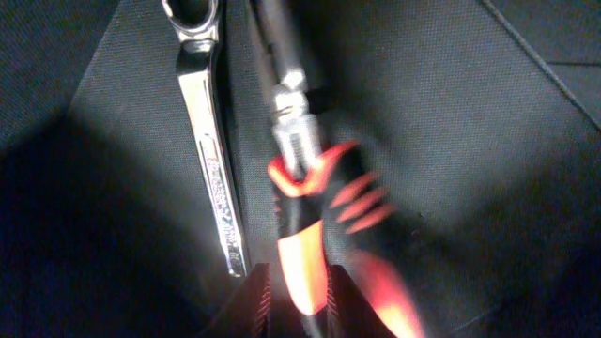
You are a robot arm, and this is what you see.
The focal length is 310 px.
Q1. Would the hand remain short of the silver wrench at (192, 15) following a 7 centimetres forward move along its axis? Yes or no?
A1. No

Q2. vertical distance from gripper axis to the silver wrench at (192, 15) (end-effector frame)? No need to be exact. Reply in plain English.
A2. Approximately 8 centimetres up.

Q3. Relative to where the hand is now, is the silver wrench at (192, 15) left or right? Reply in plain English.
A3. That's left.

